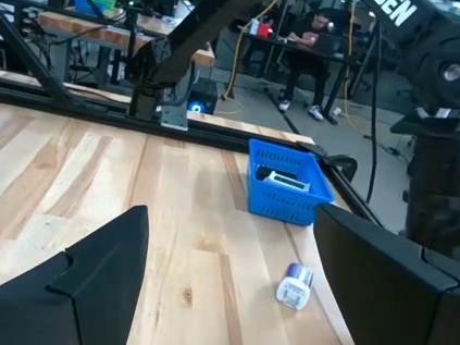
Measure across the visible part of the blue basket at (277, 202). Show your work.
Physical size: about 11.9 cm
Edges: (248, 175), (333, 196)
Size in the image = sqrt((333 - 248)^2 + (196 - 175)^2) = 88 px
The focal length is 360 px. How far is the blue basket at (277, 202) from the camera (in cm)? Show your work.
Distance from the camera = focal length * physical size / size in the image = 360 * 11.9 / 88 = 48.7 cm
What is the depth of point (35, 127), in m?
0.562
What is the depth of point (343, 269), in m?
0.089
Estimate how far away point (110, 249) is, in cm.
7.6
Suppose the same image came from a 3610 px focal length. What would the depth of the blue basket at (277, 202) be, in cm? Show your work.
Distance from the camera = focal length * physical size / size in the image = 3610 * 11.9 / 88 = 488.2 cm
